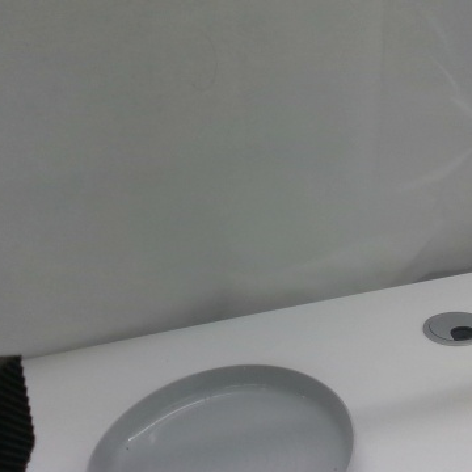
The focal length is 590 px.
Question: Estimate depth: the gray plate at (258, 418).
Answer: I'd estimate 459 millimetres.

